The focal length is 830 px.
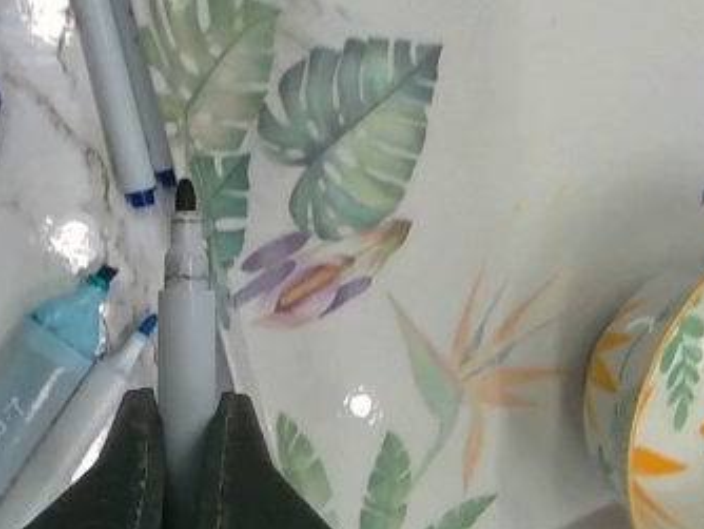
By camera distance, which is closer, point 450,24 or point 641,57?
point 450,24

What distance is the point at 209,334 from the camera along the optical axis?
4.95 inches

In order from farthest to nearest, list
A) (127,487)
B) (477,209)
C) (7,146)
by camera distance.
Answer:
1. (477,209)
2. (7,146)
3. (127,487)

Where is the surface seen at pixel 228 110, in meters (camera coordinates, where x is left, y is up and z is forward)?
(0.036, 0.044, 0.239)

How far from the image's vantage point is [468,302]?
0.936ft

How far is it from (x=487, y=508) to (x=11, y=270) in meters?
0.186

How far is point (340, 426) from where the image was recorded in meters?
0.271

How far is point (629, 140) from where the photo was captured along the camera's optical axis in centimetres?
30.6

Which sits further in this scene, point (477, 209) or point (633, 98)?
point (633, 98)

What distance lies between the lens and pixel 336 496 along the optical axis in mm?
274

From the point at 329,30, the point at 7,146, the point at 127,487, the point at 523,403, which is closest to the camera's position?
the point at 127,487

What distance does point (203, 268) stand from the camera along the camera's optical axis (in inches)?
4.95

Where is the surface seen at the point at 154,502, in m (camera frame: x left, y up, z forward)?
(0.023, -0.027, 0.092)

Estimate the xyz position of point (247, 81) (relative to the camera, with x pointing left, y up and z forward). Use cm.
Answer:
(3.1, 5.3, 24.1)

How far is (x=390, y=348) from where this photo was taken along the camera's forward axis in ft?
0.901

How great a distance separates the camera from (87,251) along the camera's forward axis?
0.231m

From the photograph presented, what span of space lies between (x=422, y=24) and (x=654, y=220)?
0.385ft

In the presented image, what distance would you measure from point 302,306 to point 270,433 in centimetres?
4.2

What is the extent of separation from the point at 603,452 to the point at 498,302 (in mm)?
58

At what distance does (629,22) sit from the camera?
0.299 meters

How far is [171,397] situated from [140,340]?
11.7 cm

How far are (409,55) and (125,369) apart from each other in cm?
12.9

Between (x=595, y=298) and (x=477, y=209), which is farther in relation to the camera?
(x=595, y=298)
